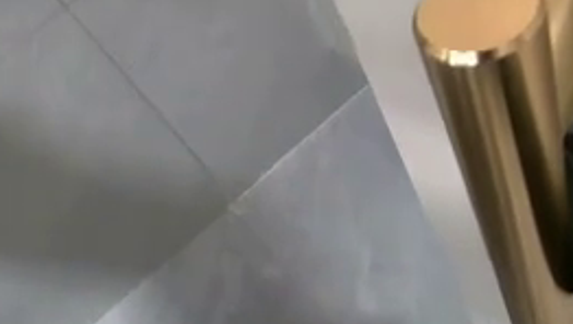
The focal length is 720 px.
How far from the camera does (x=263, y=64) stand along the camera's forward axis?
0.80 m

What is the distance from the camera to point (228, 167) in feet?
2.82

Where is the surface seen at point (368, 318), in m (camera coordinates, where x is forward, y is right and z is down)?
(0.809, 0.088, 0.173)

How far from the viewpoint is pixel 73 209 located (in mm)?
767

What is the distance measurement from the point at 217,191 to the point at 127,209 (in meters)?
0.12

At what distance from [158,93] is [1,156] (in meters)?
0.17

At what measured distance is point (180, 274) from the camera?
2.973ft

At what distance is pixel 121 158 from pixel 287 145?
0.717ft

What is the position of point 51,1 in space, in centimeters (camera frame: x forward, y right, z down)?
(61.7, -21.0, -14.4)

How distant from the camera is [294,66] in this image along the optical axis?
0.82m

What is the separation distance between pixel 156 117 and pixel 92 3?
15.8 cm

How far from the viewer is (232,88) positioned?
79.3 centimetres

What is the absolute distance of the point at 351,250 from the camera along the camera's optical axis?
858mm

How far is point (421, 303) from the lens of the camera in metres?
0.80

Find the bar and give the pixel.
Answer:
(508, 187)
